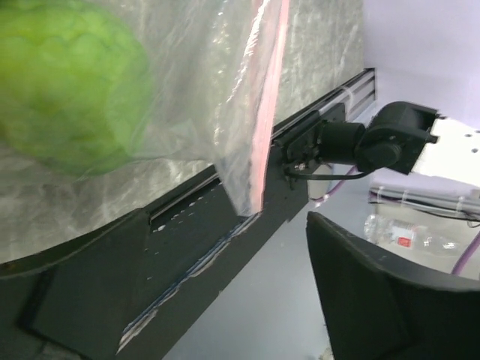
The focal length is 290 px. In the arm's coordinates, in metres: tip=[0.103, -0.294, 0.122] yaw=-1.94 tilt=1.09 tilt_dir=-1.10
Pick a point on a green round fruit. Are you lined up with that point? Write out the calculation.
Green round fruit: at (76, 79)
Spot straight below the gripper: (114, 190)
Gap right in the image ~ -0.065 m
Gap up in the image ~ 0.060 m
Image right, in the arm's axes = (cos(yaw), sin(yaw)) = (cos(-1.94), sin(-1.94)) = (-0.361, -0.933)
Image up, in the arm's axes = (-sin(yaw), cos(yaw)) = (0.933, -0.361)
Move = gap right * image right + gap up * image up = -0.065 * (-0.361, -0.933) + 0.060 * (0.933, -0.361) = (0.079, 0.039) m
Target = tip + move = (0.103, -0.294) + (0.079, 0.039) = (0.182, -0.255) m
Length of the move = sqrt(0.079**2 + 0.039**2) = 0.088 m
Lined up (within 0.02 m)? 0.088 >= 0.02, so no
